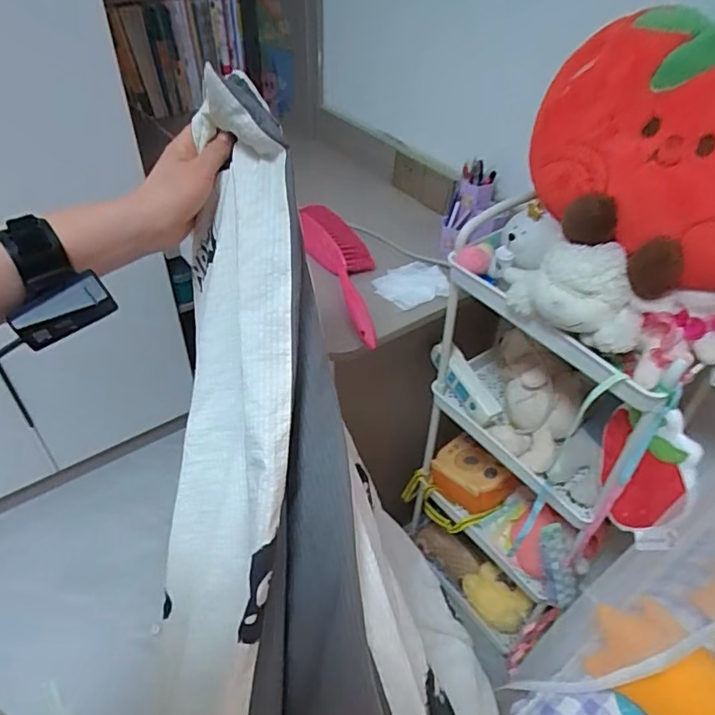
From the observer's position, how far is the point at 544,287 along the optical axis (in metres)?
0.707

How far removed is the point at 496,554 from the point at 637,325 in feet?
2.171

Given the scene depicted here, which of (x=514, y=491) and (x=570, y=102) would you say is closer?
(x=570, y=102)

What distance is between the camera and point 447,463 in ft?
3.915

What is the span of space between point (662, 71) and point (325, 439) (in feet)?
1.975

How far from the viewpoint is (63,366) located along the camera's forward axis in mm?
1335

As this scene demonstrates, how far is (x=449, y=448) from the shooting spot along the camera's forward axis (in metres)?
1.230

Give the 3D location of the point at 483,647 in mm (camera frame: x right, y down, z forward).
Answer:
(290, 671, 1280)

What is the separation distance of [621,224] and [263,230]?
473mm

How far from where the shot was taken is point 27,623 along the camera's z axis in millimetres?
1272

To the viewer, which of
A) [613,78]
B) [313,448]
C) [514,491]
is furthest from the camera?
[514,491]

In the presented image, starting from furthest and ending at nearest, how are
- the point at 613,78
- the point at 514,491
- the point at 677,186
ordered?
1. the point at 514,491
2. the point at 613,78
3. the point at 677,186

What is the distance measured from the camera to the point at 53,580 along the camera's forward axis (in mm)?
1343

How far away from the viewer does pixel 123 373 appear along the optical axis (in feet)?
4.536

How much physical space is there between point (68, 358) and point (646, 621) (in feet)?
4.171

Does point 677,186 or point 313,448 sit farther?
point 677,186

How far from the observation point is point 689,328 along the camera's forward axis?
68.2 cm

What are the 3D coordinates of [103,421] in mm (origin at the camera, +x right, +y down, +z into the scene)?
(-656, 165, 1433)

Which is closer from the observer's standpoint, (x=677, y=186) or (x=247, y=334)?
(x=247, y=334)

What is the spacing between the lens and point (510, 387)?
0.979 m

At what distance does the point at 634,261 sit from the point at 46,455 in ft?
4.554

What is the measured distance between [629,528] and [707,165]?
0.487 m

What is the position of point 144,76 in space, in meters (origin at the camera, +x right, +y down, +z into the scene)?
(-0.401, -0.528, 1.041)
